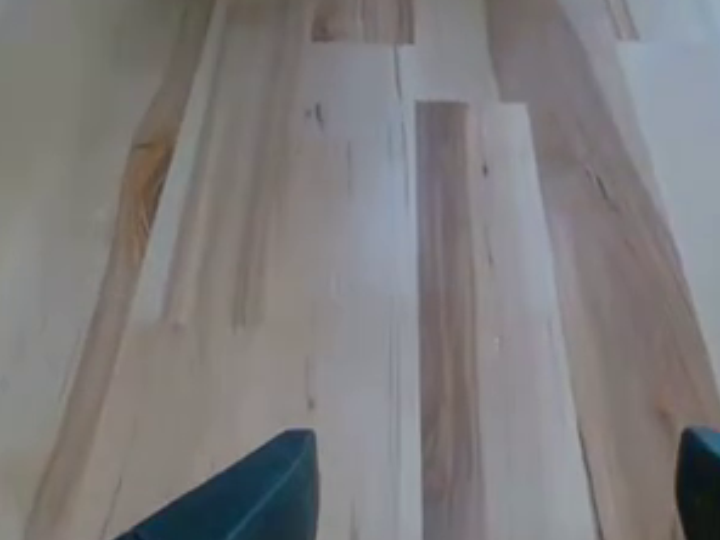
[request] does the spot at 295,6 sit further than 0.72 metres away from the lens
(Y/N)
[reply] N
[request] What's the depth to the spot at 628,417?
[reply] 0.216 metres
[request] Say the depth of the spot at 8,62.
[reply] 0.335 metres
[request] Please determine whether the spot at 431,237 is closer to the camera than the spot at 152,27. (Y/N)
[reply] Y
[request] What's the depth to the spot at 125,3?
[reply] 0.363 metres
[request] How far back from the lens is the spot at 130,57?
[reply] 0.336 metres
